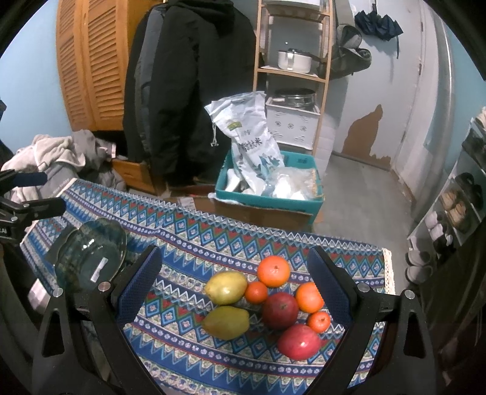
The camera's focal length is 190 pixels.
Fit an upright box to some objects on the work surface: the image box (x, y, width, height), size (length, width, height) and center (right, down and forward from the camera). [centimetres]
1. orange fruit: [244, 281, 24, 23], [4.0, 4.0, 2.7], [2.6, 18.3, 32.7] cm
2. orange fruit: [257, 256, 33, 32], [6.1, 5.8, 4.0], [6.1, 15.0, 34.9] cm

